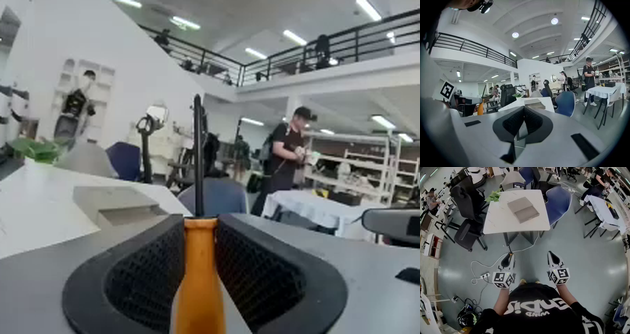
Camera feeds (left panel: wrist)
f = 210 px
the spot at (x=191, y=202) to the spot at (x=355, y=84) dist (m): 3.4
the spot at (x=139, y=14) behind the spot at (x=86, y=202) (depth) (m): 4.8
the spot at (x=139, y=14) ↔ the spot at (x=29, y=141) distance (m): 7.1
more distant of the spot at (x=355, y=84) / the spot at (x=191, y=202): spot at (x=355, y=84)
